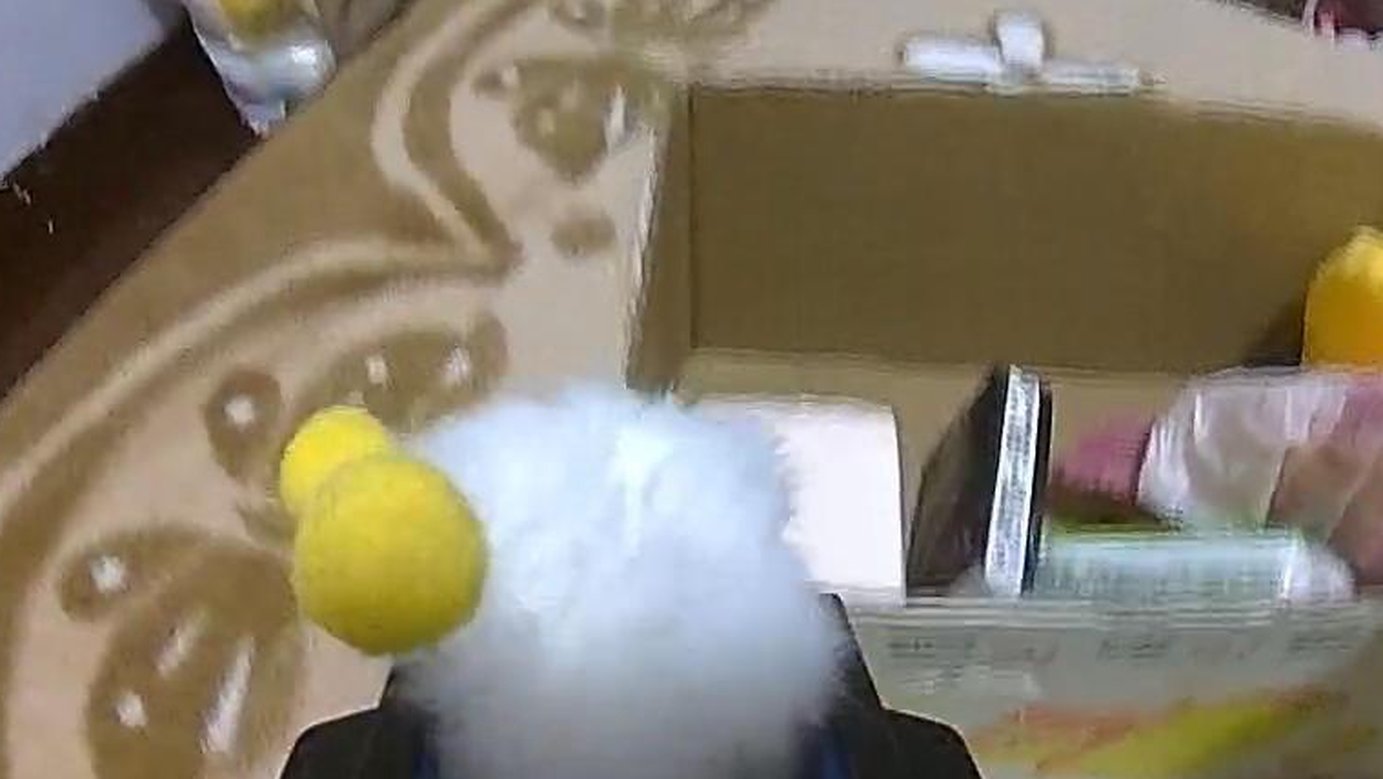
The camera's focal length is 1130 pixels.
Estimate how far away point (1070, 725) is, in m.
0.212
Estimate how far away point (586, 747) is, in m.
0.093
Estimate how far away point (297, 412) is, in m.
0.371
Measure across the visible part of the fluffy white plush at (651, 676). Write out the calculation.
Actual size: about 4.0 cm
Endpoints: (408, 667), (834, 684)
Apparent size = sqrt((834 - 408)^2 + (684 - 667)^2) = 426 px
